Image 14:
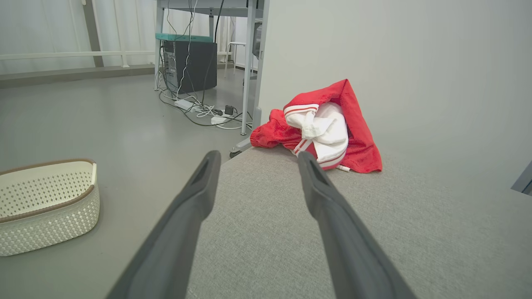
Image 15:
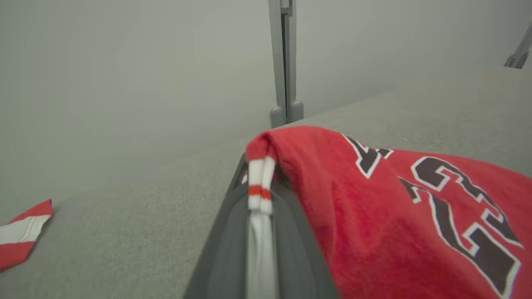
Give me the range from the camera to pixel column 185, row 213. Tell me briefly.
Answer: About 215 millimeters.
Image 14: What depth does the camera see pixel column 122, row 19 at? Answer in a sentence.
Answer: It's about 1817 millimeters away.
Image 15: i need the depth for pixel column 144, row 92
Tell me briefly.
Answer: Maybe 468 millimeters.
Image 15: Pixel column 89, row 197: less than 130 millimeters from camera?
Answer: No
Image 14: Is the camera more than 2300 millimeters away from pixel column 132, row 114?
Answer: No
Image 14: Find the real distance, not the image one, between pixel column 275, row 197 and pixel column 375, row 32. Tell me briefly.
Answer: 676 millimeters or so.
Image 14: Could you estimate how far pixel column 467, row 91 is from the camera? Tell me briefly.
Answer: Depth: 582 millimeters.
